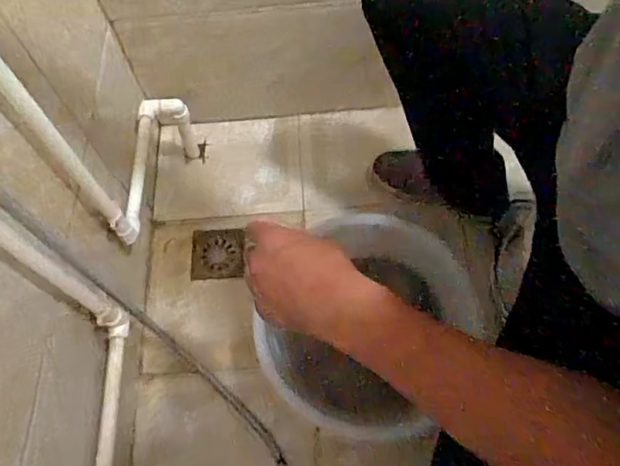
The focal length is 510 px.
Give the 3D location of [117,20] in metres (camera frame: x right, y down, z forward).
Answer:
(-0.323, -0.357, 0.863)

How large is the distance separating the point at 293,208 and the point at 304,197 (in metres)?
0.036

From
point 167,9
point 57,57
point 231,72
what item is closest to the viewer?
point 57,57

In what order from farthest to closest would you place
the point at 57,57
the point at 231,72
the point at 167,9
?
the point at 231,72 → the point at 167,9 → the point at 57,57

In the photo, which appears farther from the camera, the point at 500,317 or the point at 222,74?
the point at 222,74

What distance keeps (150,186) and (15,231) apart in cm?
57.6

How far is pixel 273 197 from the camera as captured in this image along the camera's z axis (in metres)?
1.049

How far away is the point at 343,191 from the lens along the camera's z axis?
40.96 inches

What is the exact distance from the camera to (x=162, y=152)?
1109mm

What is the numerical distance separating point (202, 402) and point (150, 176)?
48.7 cm

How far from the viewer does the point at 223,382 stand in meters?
0.913

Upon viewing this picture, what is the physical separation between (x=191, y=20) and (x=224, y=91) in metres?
0.165

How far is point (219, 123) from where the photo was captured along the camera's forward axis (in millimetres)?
1121

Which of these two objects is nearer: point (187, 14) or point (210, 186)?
point (187, 14)

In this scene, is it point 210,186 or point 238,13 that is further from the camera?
point 210,186

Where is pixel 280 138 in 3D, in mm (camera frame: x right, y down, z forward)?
(-63, -202, 1107)

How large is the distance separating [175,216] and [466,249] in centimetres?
57.2

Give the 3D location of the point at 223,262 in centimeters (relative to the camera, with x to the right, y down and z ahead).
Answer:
(-16.4, 5.6, 97.8)

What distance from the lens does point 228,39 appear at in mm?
928

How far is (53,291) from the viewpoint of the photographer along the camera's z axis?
2.036 ft

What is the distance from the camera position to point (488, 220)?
85.9 centimetres

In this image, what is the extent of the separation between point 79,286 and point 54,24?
1.193ft

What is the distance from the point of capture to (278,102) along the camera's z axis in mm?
1076
